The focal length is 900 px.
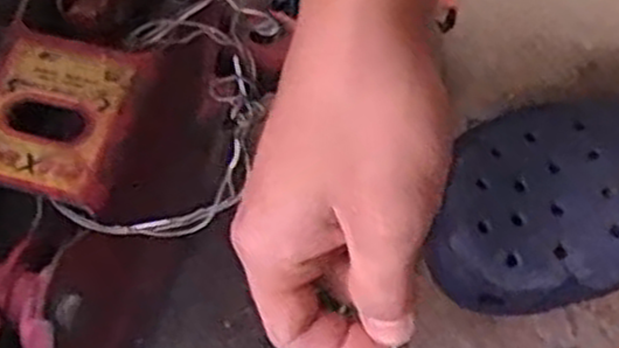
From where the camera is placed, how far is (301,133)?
31.2 centimetres

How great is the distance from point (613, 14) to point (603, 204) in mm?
214

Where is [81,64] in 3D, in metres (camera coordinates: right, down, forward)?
(-0.116, -0.056, 0.457)

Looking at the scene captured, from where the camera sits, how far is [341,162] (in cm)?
29.9

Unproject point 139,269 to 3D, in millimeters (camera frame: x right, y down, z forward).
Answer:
(-95, 53, 502)

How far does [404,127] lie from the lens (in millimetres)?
300

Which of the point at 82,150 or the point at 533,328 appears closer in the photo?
the point at 82,150

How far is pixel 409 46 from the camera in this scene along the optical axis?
1.002ft

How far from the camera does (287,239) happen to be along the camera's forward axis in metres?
0.317

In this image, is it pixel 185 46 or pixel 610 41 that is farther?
pixel 610 41

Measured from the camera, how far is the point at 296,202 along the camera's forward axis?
313mm

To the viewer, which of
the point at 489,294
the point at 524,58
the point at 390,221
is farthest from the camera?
the point at 524,58

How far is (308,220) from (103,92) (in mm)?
180

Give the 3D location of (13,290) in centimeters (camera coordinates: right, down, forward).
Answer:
(-12.7, 5.0, 38.4)

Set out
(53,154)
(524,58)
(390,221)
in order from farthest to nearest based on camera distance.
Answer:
1. (524,58)
2. (53,154)
3. (390,221)

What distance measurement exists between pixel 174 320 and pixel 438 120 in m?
0.256

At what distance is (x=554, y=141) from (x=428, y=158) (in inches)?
9.72

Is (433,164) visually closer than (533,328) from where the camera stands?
Yes

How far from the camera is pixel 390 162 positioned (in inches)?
11.76

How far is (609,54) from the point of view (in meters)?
0.629

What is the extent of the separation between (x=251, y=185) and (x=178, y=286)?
0.196 m

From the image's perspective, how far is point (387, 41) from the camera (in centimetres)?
30.2

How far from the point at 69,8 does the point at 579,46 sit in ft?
1.164
